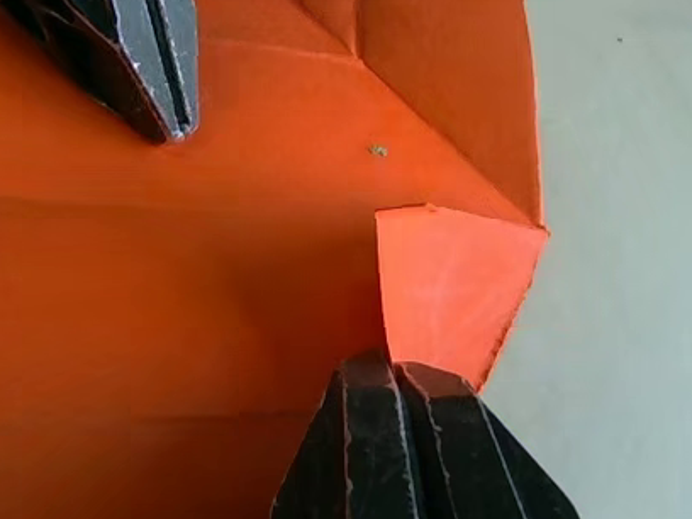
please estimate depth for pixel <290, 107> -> 13.0 centimeters
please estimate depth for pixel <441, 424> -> 7.2 centimeters
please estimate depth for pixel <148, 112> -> 10.9 centimeters
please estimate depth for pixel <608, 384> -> 12.7 centimeters
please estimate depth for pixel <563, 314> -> 13.0 centimeters
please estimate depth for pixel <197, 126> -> 12.3 centimeters
